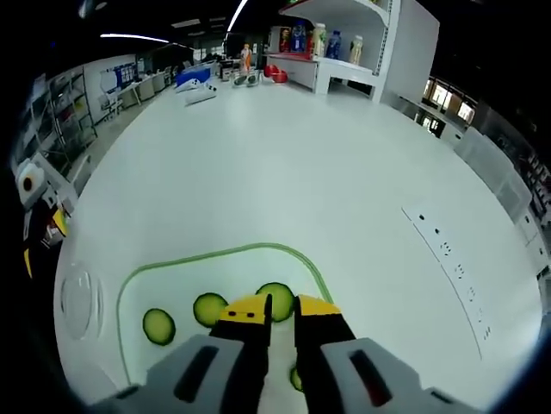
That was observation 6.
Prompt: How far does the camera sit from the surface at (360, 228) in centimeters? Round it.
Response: 19 centimetres from the camera.

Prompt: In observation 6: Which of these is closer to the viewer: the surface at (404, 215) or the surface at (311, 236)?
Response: The surface at (311, 236) is nearer.

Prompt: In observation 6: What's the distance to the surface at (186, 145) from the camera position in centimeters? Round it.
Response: 29 centimetres from the camera.

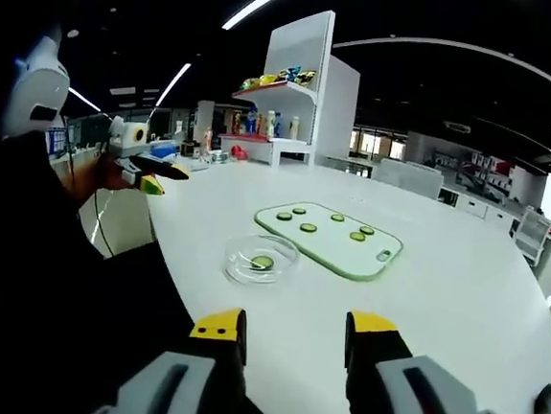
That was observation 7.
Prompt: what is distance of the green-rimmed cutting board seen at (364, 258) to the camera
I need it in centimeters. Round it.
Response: 30 centimetres or so.

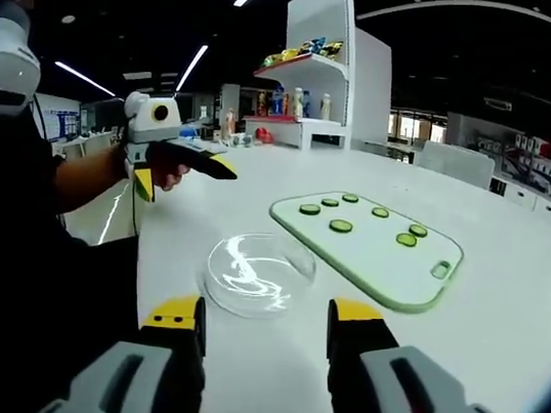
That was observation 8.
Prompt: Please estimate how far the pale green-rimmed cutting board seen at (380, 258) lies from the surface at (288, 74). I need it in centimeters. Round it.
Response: It comes to 146 centimetres.

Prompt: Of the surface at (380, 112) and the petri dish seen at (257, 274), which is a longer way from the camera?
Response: The surface at (380, 112) is more distant.

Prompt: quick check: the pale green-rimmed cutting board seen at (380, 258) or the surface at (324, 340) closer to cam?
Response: Closer: the surface at (324, 340)

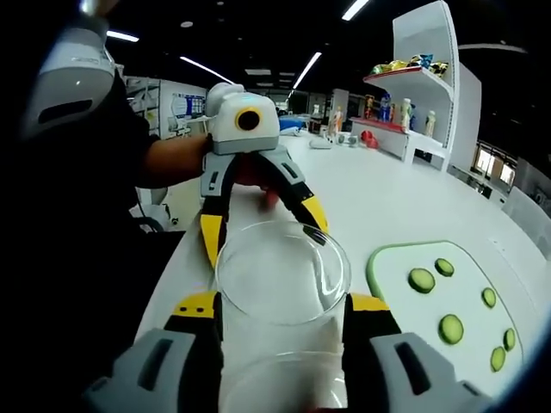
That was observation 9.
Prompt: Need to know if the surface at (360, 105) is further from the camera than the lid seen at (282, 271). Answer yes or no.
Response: yes

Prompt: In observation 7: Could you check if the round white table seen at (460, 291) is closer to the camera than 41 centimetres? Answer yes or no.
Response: yes

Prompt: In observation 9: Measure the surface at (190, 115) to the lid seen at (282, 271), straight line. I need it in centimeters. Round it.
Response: Around 755 centimetres, point to point.

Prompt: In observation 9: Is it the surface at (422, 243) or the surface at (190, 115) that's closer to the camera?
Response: Looks like the surface at (422, 243).

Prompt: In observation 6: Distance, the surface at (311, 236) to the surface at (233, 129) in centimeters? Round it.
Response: Roughly 28 centimetres in a straight line.

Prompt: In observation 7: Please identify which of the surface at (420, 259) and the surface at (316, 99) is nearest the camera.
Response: That's the surface at (420, 259).

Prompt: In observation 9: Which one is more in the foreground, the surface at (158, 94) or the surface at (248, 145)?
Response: The surface at (248, 145), it seems.

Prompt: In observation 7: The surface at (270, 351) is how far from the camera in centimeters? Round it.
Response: It's 15 centimetres away.

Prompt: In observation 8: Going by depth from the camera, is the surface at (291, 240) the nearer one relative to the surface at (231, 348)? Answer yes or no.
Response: no

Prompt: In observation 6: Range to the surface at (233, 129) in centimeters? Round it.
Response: The depth is 34 centimetres.

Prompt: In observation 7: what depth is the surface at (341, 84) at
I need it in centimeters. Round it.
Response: It's about 299 centimetres away.

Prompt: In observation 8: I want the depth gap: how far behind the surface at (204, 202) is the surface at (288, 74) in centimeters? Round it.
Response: The surface at (288, 74) is farther by 93 centimetres.

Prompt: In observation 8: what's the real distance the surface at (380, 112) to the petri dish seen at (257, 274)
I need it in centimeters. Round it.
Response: ~359 centimetres

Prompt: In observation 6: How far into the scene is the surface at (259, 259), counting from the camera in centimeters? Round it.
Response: Approximately 16 centimetres.

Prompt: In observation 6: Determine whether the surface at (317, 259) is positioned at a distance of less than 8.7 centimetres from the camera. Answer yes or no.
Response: no

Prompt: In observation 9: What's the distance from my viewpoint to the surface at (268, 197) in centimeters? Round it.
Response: 23 centimetres, roughly.

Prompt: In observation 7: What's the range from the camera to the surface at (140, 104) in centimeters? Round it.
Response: The surface at (140, 104) sits about 506 centimetres away.

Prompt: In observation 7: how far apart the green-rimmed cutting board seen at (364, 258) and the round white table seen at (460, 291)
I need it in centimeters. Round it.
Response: Just about 19 centimetres.

